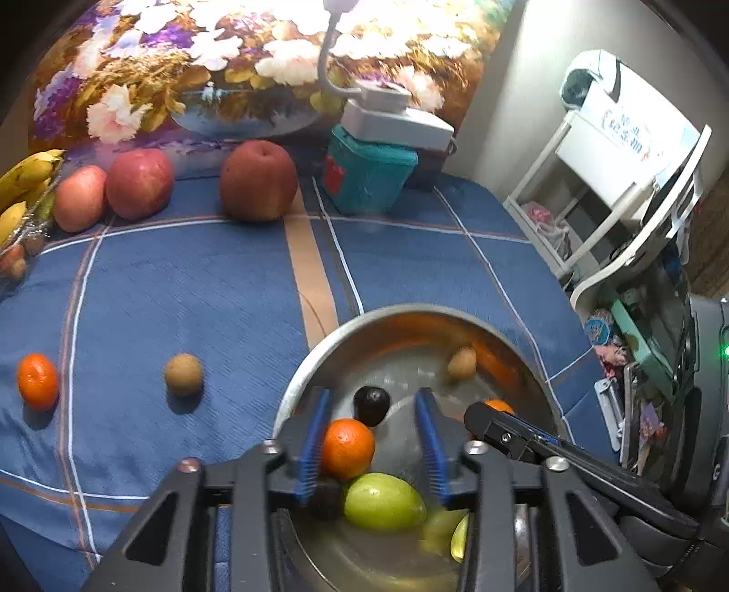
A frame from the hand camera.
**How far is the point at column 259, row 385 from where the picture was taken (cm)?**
~16.3cm

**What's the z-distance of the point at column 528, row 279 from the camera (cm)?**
~35.6cm

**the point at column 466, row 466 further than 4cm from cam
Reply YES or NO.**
YES

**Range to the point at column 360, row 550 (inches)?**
~5.0in

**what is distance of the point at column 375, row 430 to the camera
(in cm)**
~17.8cm

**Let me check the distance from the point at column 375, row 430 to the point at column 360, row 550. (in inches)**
~3.3in

